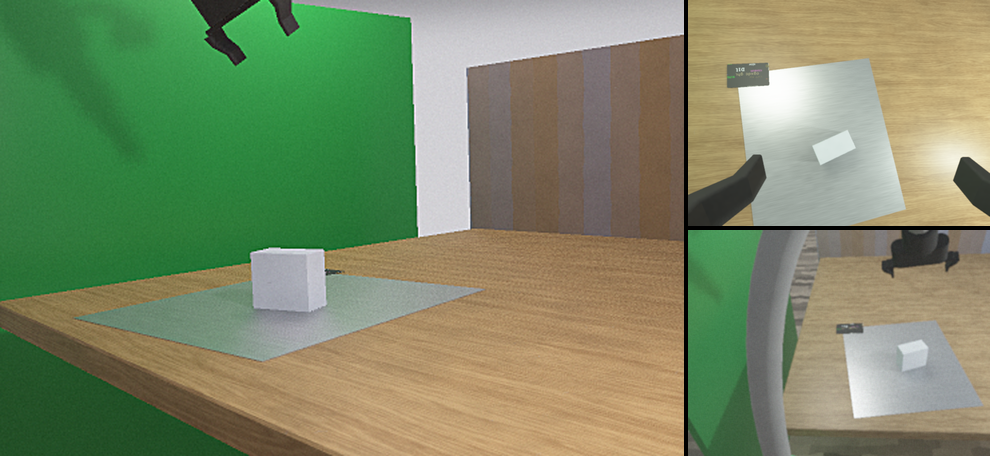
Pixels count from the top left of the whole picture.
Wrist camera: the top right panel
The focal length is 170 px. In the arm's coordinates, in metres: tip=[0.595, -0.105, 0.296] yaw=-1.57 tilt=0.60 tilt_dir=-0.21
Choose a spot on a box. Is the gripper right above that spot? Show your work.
Box: at (833, 147)
Spot straight below the gripper: (830, 152)
Gap right in the image ≈ 0.007 m
Gap up in the image ≈ 0.009 m
Image right, in the arm's axes = (cos(yaw), sin(yaw)) = (cos(-1.57), sin(-1.57)) = (0.001, -1.000)
Image up, in the arm's axes = (-sin(yaw), cos(yaw)) = (1.000, 0.001)
Move = gap right * image right + gap up * image up = 0.007 * (0.001, -1.000) + 0.009 * (1.000, 0.001) = (0.009, -0.007) m
Goal = tip + move = (0.595, -0.105) + (0.009, -0.007) = (0.604, -0.112) m
Length of the move = sqrt(0.009^2 + (-0.007)^2) = 0.011 m
Lined up (within 0.02 m)? 0.011 < 0.02, so yes
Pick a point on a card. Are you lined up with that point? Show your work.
Card: at (748, 75)
Spot straight below the gripper: (830, 152)
Gap right in the image ≈ -0.176 m
Gap up in the image ≈ 0.160 m
Image right, in the arm's axes = (cos(yaw), sin(yaw)) = (cos(-1.57), sin(-1.57)) = (0.001, -1.000)
Image up, in the arm's axes = (-sin(yaw), cos(yaw)) = (1.000, 0.001)
Move = gap right * image right + gap up * image up = -0.176 * (0.001, -1.000) + 0.160 * (1.000, 0.001) = (0.160, 0.176) m
Goal = tip + move = (0.595, -0.105) + (0.160, 0.176) = (0.755, 0.071) m
Length of the move = sqrt(0.160^2 + 0.176^2) = 0.238 m
Lined up (within 0.02 m)? 0.238 >= 0.02, so no
